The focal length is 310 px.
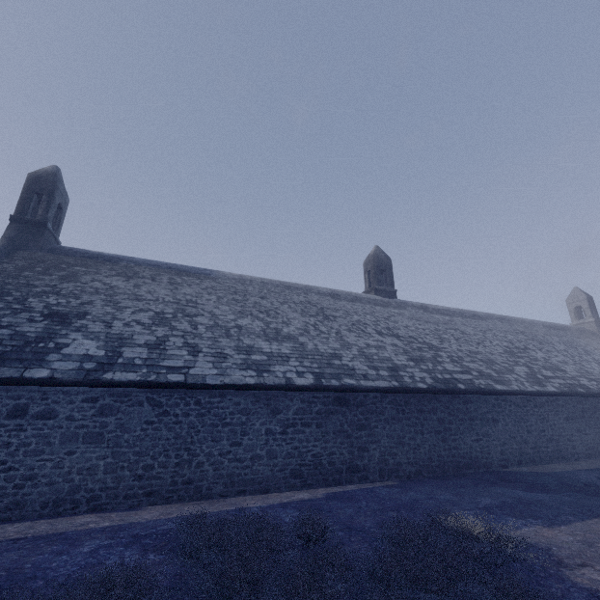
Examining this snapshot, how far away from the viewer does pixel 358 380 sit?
1061 centimetres

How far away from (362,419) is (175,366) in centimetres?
613

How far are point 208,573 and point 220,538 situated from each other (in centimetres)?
108

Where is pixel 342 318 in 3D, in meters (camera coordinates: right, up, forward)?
(2.14, -0.96, 15.40)

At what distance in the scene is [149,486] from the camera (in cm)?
748

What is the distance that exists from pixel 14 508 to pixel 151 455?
2.66 metres

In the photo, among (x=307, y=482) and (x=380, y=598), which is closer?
(x=380, y=598)

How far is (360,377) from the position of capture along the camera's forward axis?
10.8m

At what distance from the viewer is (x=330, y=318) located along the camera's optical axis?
14920 millimetres

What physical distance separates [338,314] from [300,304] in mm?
1993

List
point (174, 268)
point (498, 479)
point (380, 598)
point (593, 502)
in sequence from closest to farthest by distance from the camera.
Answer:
point (380, 598), point (593, 502), point (498, 479), point (174, 268)

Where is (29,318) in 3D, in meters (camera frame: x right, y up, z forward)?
(-7.85, -0.56, 8.93)

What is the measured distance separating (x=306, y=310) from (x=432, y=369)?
6165 millimetres

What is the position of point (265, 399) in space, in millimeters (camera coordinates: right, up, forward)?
(-1015, -2978, 9166)

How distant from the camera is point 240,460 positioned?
27.6 ft

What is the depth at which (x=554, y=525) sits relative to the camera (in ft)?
20.6

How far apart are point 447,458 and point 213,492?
26.5 ft

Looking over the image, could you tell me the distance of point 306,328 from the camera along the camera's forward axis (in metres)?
13.1

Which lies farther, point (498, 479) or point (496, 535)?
point (498, 479)

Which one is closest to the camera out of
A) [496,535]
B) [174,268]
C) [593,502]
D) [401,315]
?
[496,535]

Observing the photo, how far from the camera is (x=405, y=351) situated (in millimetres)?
13705

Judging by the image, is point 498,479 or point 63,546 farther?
point 498,479

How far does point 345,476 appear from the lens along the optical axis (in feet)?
30.9
